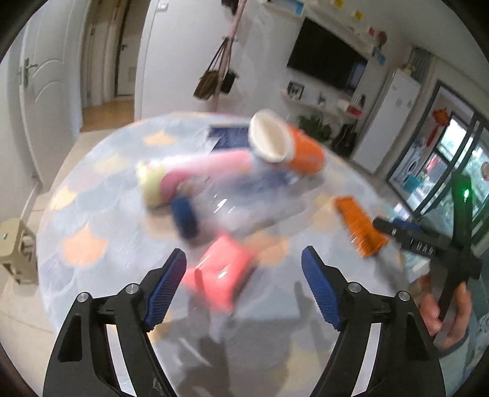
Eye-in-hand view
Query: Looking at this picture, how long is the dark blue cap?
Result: ~4 centimetres
